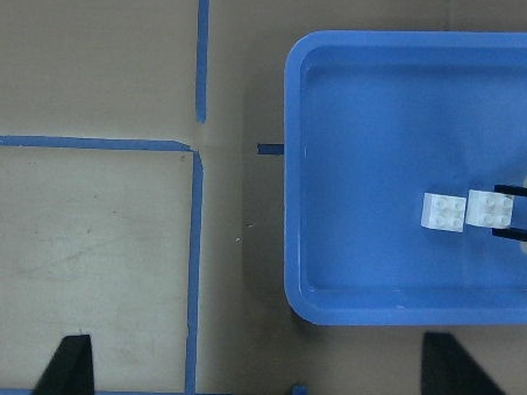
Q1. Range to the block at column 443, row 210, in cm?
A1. 49.7 cm

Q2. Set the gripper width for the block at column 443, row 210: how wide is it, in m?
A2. 0.036 m

